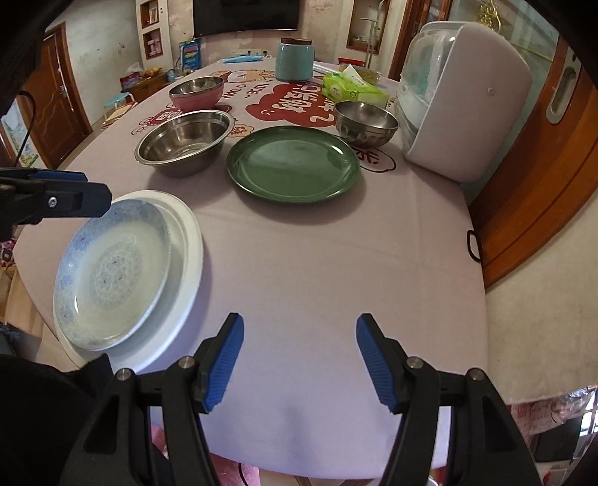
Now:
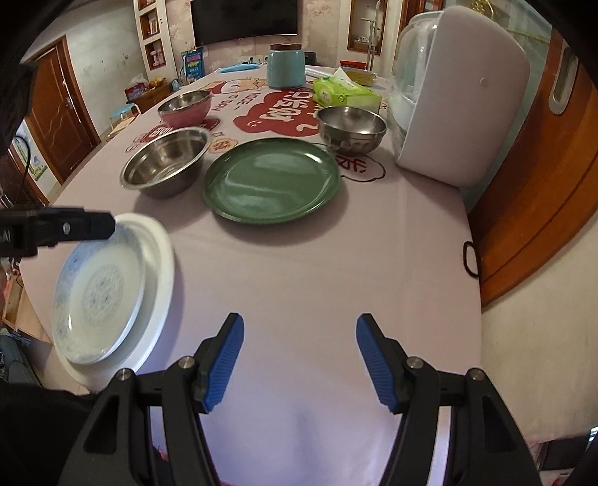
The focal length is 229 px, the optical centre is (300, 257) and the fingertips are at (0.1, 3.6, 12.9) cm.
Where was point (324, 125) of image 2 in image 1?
[343, 117]
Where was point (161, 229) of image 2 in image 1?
[184, 206]
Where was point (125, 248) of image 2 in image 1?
[142, 225]
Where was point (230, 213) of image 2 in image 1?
[258, 192]
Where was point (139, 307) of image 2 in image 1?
[163, 289]
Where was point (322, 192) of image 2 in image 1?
[343, 179]
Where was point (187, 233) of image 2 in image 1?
[210, 211]
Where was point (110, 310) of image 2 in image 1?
[125, 291]
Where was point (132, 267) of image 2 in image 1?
[153, 245]
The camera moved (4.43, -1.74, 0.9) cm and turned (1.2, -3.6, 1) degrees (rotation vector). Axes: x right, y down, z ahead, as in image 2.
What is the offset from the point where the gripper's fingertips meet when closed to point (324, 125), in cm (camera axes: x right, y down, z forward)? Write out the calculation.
In image 1: (343, 117)
Lens distortion: too large to triangulate
Estimated depth ≈ 27.9 cm
Right of the camera ≈ 3.4 cm
Down from the camera ≈ -18.4 cm
Offset = (right, down, depth) - fingertips = (3.4, -18.4, 27.9) - (0.1, 3.6, 12.9) = (3.3, -22.0, 15.0) cm
Would the fingertips close on that exact spot? no
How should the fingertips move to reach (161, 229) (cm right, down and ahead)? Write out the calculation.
In image 1: (184, 206)
Lens distortion: too large to triangulate
Estimated depth ≈ 22.7 cm
Right of the camera ≈ -15.9 cm
Down from the camera ≈ -3.2 cm
Offset = (right, down, depth) - fingertips = (-15.9, -3.2, 22.7) - (0.1, 3.6, 12.9) = (-16.0, -6.8, 9.8) cm
Would the fingertips close on that exact spot? no
